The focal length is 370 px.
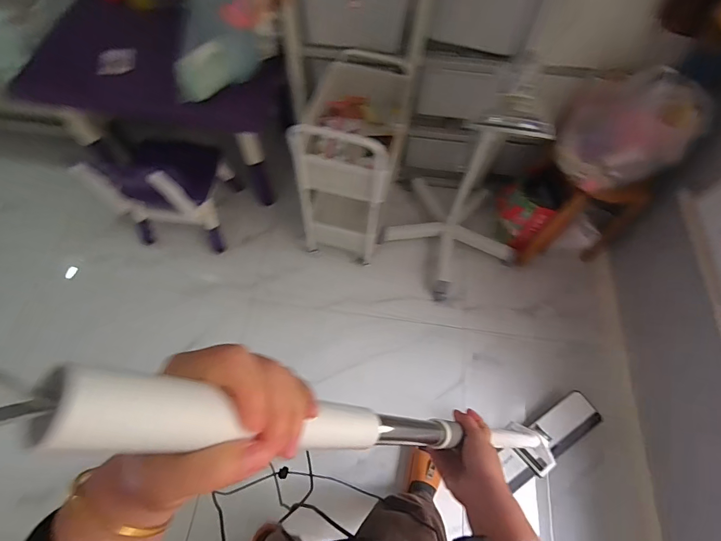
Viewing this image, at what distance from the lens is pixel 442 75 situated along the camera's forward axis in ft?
3.702

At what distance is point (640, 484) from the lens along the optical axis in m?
1.141

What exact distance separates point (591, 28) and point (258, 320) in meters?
1.325

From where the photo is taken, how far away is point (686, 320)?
104.3 cm

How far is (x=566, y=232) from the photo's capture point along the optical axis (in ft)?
4.440

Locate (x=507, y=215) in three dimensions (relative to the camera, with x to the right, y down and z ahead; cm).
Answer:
(57.2, -21.6, 145.6)

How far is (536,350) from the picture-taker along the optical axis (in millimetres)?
1350

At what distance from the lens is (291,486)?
3.115 ft

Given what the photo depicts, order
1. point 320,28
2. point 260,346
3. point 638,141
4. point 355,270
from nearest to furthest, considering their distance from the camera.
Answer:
point 638,141
point 320,28
point 260,346
point 355,270

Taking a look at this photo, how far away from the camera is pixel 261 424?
7.17 inches

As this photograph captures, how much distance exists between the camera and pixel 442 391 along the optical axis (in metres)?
1.315

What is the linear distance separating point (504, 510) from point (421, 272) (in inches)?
43.57

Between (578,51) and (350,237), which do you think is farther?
(350,237)

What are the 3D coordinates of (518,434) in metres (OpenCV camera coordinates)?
(0.399, 0.415, 0.945)

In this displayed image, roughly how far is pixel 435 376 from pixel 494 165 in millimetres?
847

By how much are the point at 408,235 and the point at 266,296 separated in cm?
59.4

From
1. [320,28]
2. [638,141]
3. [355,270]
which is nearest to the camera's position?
[638,141]

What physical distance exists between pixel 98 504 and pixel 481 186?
1584mm

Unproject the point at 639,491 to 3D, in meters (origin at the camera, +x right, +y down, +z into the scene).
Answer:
(0.850, 0.676, 1.142)

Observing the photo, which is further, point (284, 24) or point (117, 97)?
point (117, 97)

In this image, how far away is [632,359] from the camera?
1232mm

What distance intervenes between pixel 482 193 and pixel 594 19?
691mm

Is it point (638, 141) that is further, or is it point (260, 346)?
point (260, 346)
